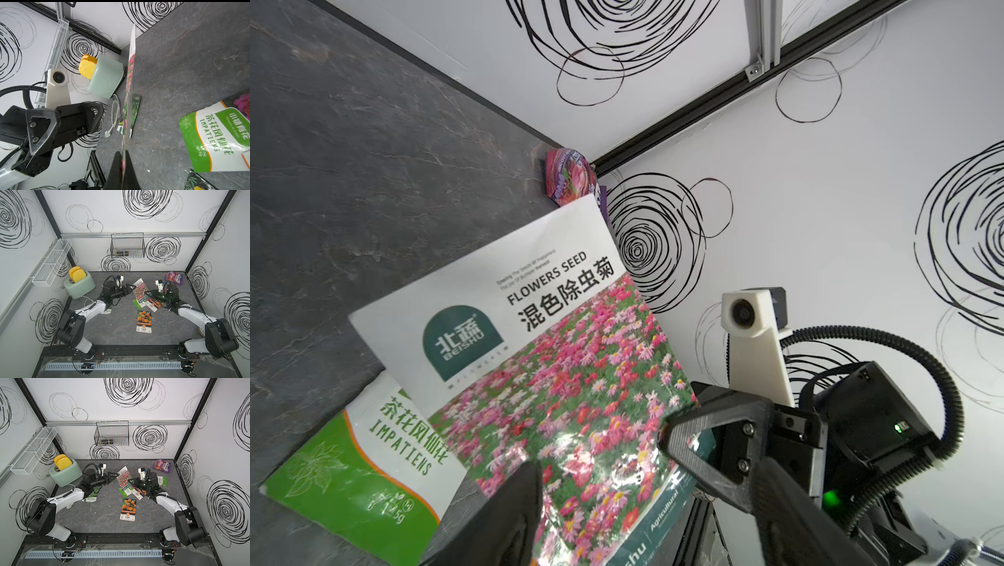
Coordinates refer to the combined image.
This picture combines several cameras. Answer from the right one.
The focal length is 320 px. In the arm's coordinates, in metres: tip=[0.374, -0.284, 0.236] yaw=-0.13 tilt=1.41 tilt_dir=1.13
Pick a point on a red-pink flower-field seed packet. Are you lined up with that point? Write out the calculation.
Red-pink flower-field seed packet: pixel (568, 372)
Where the gripper would land if lowered vertically: (279, 530)
Gap right in the picture ≈ 0.011 m
Gap up in the picture ≈ 0.047 m
Picture right, in the arm's axes = (cos(yaw), sin(yaw)) = (cos(-0.13), sin(-0.13)) = (0.992, -0.130)
Picture up, in the arm's axes = (-sin(yaw), cos(yaw)) = (0.130, 0.992)
Move = gap right * picture right + gap up * picture up = 0.011 * (0.992, -0.130) + 0.047 * (0.130, 0.992) = (0.017, 0.045) m
New position = tip + move = (0.374, -0.284) + (0.017, 0.045) = (0.391, -0.239) m
Length of the move = sqrt(0.017^2 + 0.045^2) = 0.048 m
Lined up (within 0.02 m)? 0.048 >= 0.02, so no
